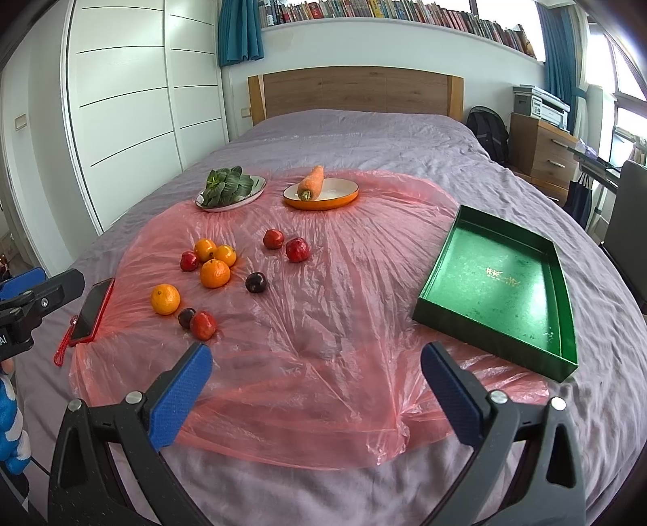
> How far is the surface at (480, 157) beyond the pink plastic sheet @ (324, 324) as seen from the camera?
0.643 metres
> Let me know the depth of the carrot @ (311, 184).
0.502 metres
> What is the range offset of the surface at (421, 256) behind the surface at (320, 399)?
0.146 metres
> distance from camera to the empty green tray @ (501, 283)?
0.287 metres
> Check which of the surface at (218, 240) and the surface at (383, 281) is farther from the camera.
the surface at (218, 240)
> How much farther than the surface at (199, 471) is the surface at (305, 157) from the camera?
0.661 metres
